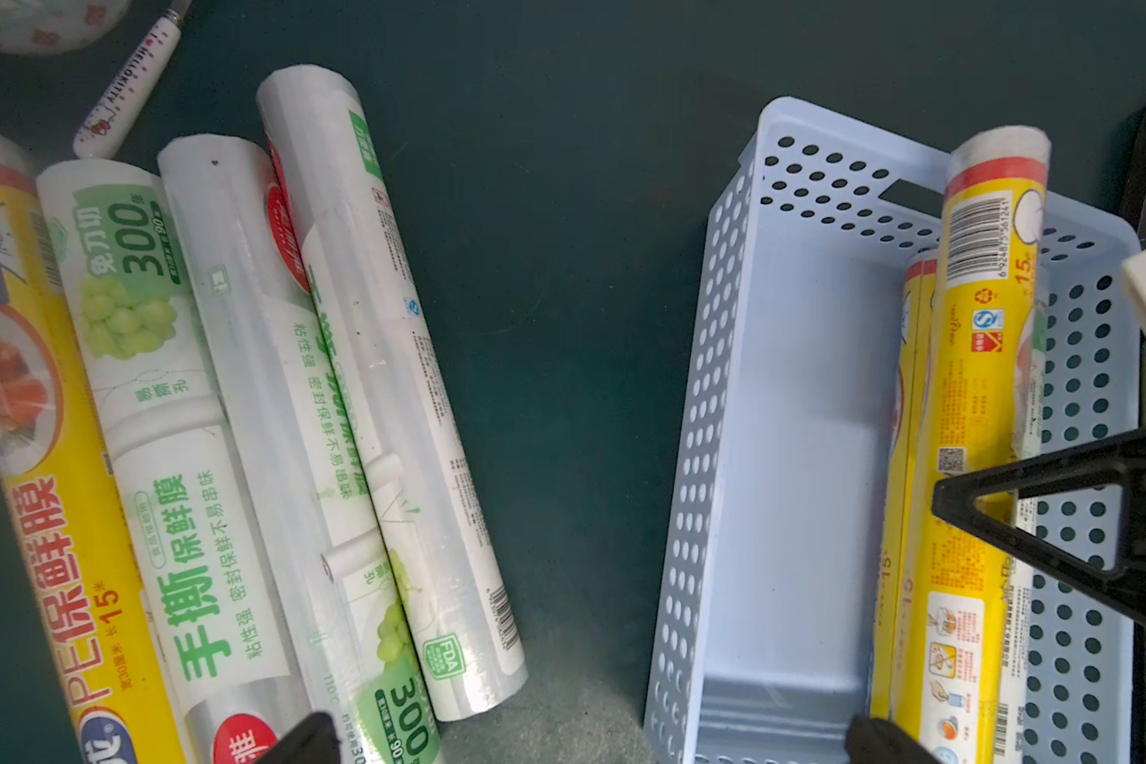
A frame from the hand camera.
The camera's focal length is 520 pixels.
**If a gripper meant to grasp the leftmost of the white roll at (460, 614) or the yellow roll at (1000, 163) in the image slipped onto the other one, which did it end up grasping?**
the yellow roll

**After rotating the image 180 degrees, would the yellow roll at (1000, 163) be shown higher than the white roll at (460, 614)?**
no

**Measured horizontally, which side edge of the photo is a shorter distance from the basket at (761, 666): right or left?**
right

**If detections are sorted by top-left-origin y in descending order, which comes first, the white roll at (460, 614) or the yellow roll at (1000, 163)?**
the white roll

